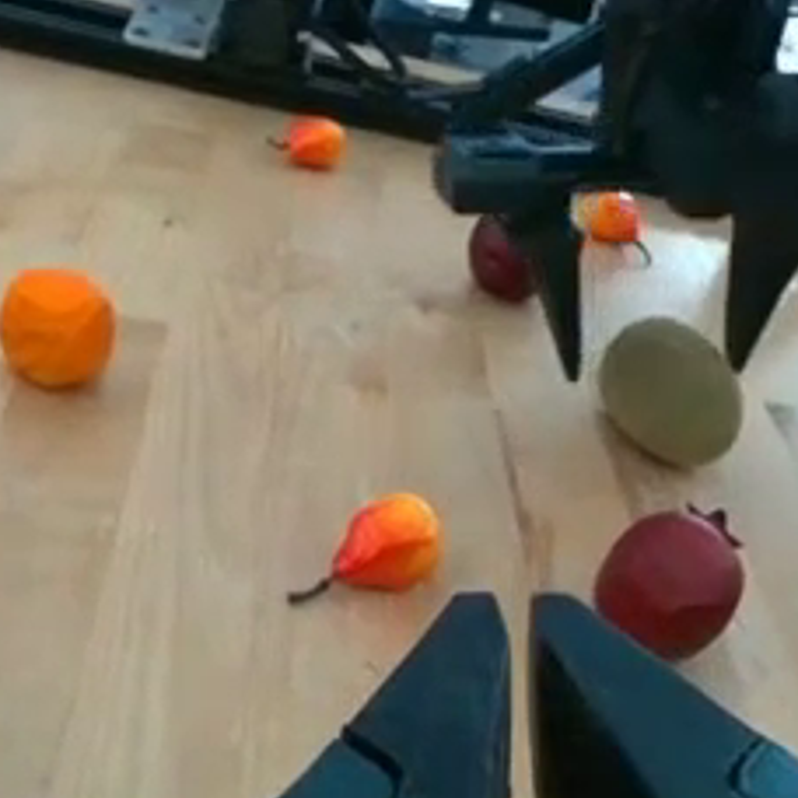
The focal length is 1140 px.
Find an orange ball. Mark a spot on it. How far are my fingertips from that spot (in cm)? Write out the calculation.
Where the fingertips would meet: pixel (509, 632), depth: about 11.0 cm
Orange ball: pixel (57, 313), depth: about 40.1 cm
Forward = object depth - fingertip depth = 40.1 - 11.0 = 29.1 cm
Right of the fingertips: about -13.3 cm
Down from the fingertips: about -6.2 cm
Total distance = sqrt(forward^2 + right^2 + down^2) = sqrt(29.1^2 + (-13.3)^2 + (-6.2)^2) = 32.6 cm
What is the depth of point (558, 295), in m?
0.447
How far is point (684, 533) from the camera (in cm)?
36.7
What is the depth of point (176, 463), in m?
0.398
